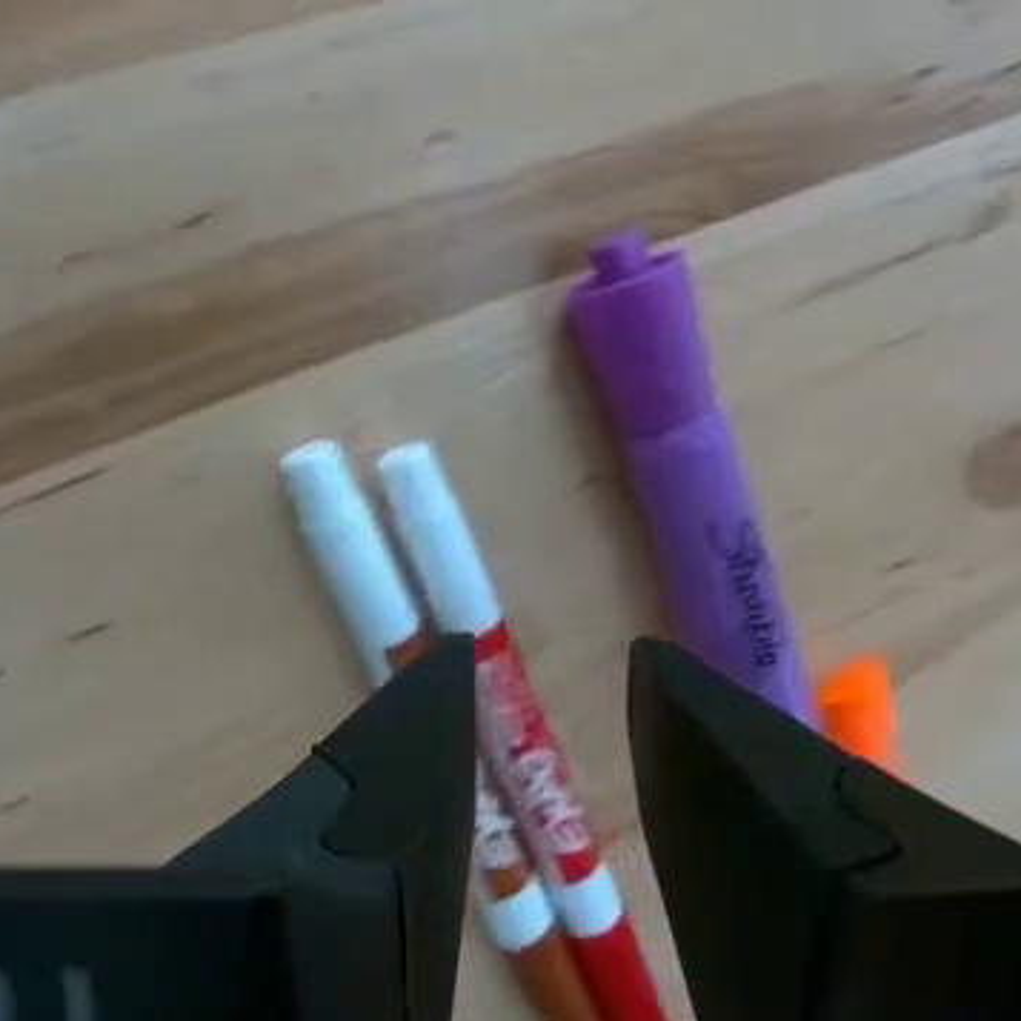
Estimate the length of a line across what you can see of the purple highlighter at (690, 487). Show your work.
Real size ≈ 1.8 cm
Opposite edges: (638, 503), (742, 472)
Apparent size = sqrt((742 - 638)^2 + (503 - 472)^2) = 109 px
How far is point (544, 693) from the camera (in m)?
0.161
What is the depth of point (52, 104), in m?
0.116
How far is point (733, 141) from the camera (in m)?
0.152
